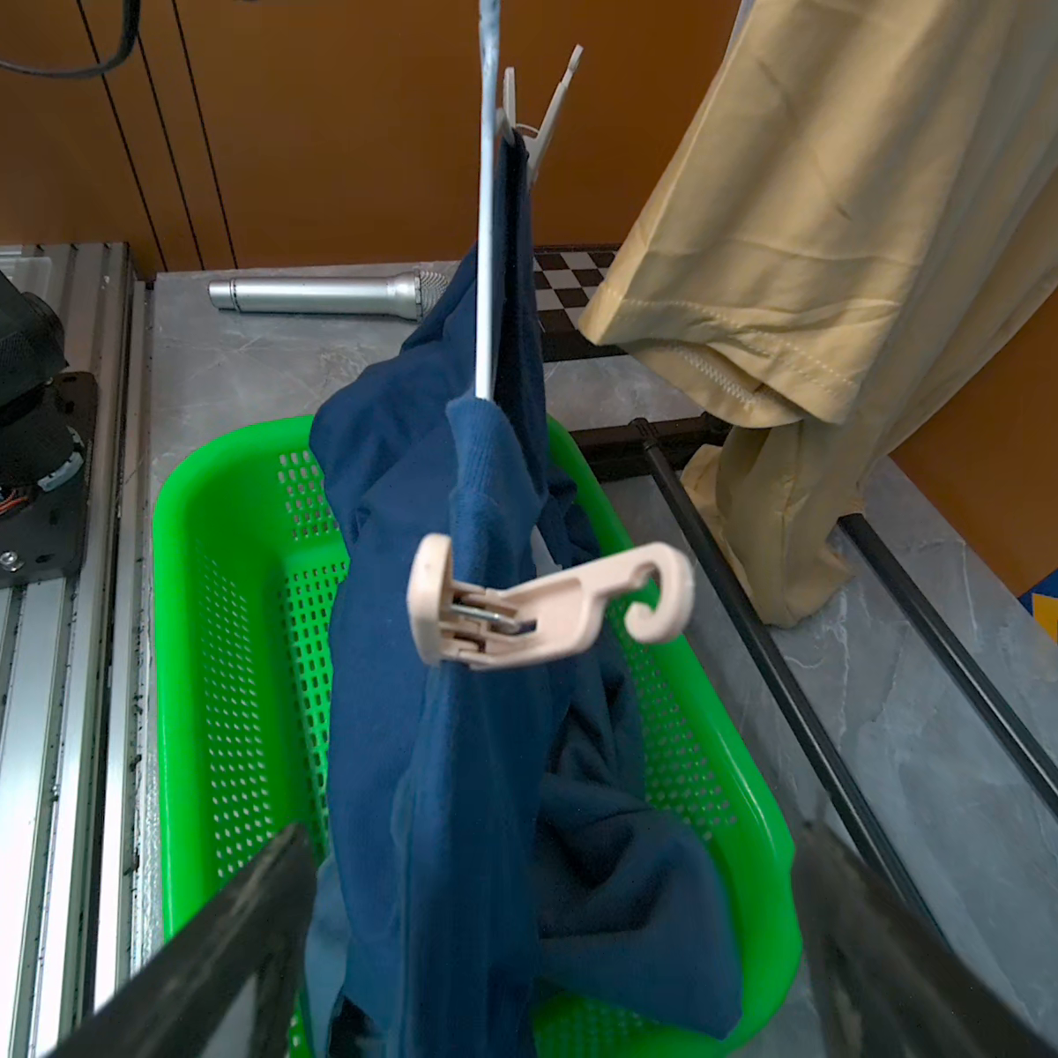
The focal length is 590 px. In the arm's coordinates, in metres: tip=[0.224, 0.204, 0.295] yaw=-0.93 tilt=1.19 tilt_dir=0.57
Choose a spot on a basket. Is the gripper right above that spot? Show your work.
Basket: at (250, 556)
Spot straight below the gripper: (453, 1007)
Error right in the image ≈ -0.169 m
Error up in the image ≈ 0.222 m
Image right, in the arm's axes = (cos(yaw), sin(yaw)) = (cos(-0.93), sin(-0.93)) = (0.598, -0.802)
Image up, in the arm's axes = (-sin(yaw), cos(yaw)) = (0.802, 0.598)
Move = error right × image right + error up × image up = -0.169 × (0.598, -0.802) + 0.222 × (0.802, 0.598) = (0.077, 0.268) m
Goal = tip + move = (0.224, 0.204) + (0.077, 0.268) = (0.301, 0.472) m
Distance to move = √(0.077² + 0.268²) = 0.279 m
Lined up (within 0.02 m)? 0.279 ≥ 0.02, so no
